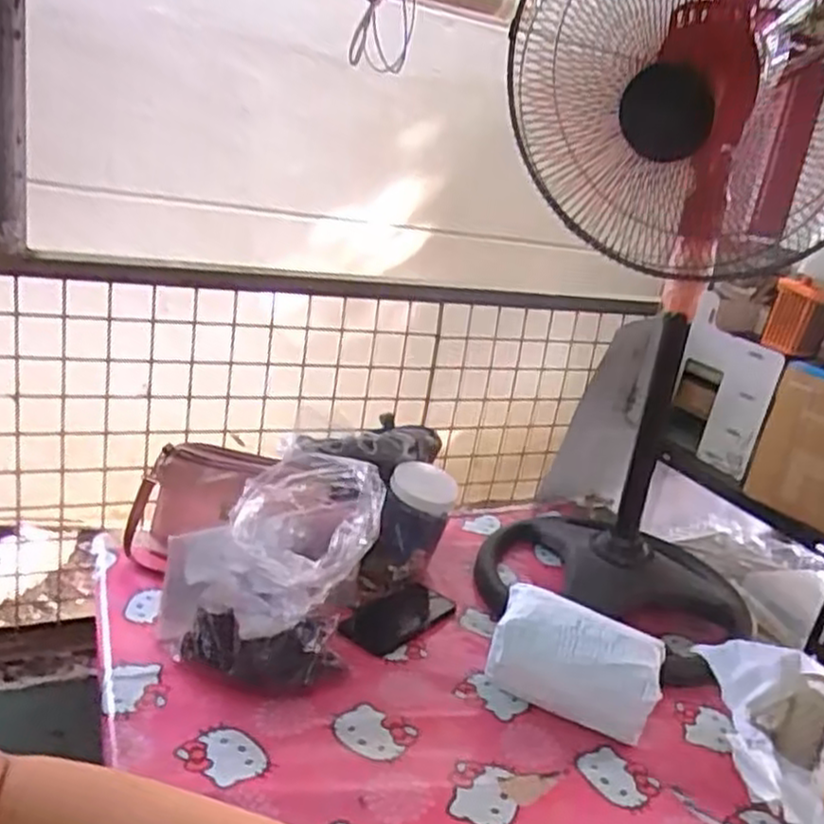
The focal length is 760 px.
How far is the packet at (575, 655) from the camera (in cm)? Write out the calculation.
Opposite edges: (494, 627), (659, 700)
Actual size ≈ 21.2 cm
Apparent size = √((659 − 494)² + (700 − 627)²) = 180 px
Depth = focal length × actual size ÷ apparent size = 760 × 21.2 ÷ 180 = 89.5 cm
